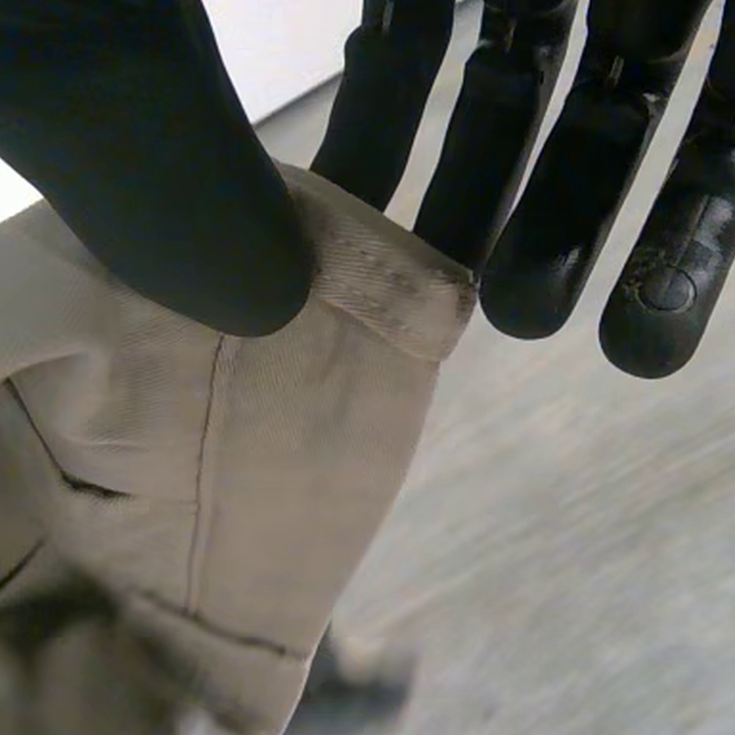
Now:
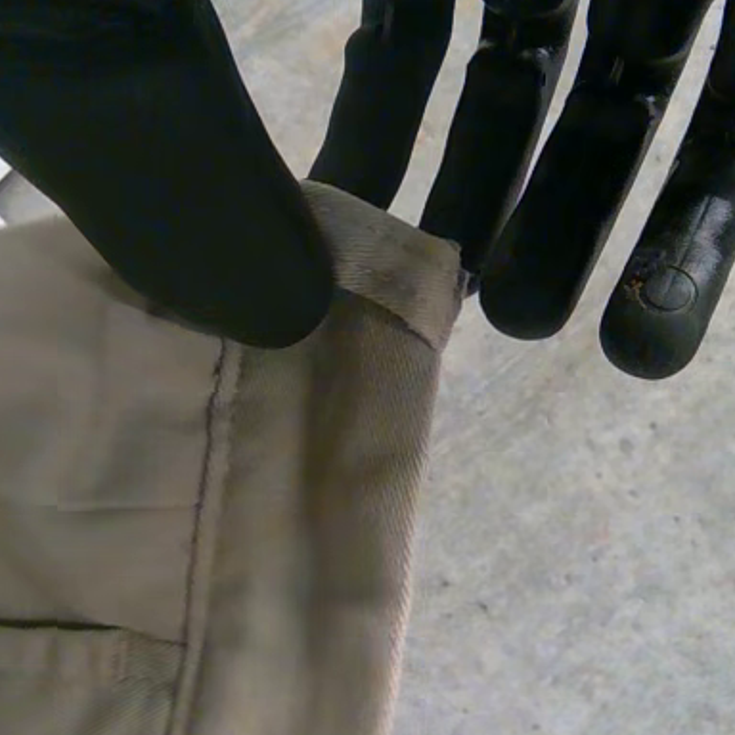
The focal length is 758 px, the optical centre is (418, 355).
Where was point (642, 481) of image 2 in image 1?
out of view
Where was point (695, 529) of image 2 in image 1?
out of view
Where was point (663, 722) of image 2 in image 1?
out of view
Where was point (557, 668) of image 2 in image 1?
out of view
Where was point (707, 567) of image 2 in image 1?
out of view
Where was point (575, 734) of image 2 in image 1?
out of view
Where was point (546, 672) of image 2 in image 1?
out of view
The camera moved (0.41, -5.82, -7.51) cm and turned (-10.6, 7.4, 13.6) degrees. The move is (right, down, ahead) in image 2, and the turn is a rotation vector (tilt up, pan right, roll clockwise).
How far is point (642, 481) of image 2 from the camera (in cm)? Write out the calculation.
Match in image 1: out of view, so can't triangulate
Depth ≈ 63.8 cm
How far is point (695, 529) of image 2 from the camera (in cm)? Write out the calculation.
Match in image 1: out of view, so can't triangulate
Depth ≈ 62.1 cm
